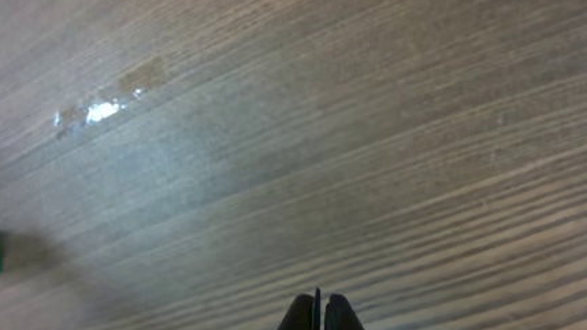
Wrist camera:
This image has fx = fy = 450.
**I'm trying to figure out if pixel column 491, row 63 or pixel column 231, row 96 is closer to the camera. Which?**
Pixel column 491, row 63 is closest.

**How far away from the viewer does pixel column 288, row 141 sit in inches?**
It's 9.4 in away.

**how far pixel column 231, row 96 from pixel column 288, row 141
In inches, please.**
Approximately 1.6 in.

